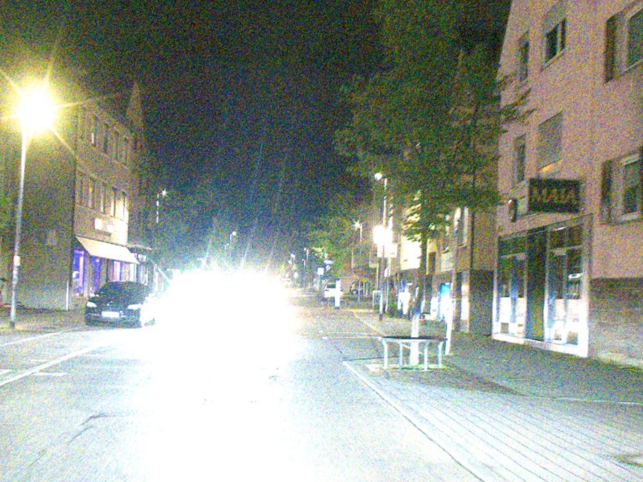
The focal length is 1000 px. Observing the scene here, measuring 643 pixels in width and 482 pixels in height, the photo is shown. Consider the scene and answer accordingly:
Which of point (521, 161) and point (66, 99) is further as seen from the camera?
point (66, 99)

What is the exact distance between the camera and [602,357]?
68.9 feet

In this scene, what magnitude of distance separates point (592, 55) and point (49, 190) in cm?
2779

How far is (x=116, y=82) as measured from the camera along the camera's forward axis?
6870cm

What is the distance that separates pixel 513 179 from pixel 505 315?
3873 mm

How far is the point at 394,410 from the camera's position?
1293 centimetres

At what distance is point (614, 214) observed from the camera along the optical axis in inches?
818

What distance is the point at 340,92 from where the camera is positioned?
17.6 m

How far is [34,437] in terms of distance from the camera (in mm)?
9878

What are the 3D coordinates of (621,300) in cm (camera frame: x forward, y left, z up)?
(1984, -593, -112)

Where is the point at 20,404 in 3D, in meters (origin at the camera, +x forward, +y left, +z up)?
(12.55, 3.85, -1.98)

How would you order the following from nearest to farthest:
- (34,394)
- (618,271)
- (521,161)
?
(34,394)
(618,271)
(521,161)

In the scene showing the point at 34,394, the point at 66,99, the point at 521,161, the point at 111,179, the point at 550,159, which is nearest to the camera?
the point at 34,394

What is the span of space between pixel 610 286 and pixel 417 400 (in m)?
8.23

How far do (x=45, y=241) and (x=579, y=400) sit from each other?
33.4 metres

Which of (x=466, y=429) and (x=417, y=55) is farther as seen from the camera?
(x=417, y=55)

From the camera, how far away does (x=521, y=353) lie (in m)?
23.9

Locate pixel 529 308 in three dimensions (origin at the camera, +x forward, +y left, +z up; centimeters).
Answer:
(2713, -563, -175)

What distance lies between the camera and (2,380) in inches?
597

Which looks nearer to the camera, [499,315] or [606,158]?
[606,158]

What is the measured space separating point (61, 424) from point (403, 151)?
9.91 metres

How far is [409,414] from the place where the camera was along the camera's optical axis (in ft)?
40.3

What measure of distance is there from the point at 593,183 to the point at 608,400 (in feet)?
30.9
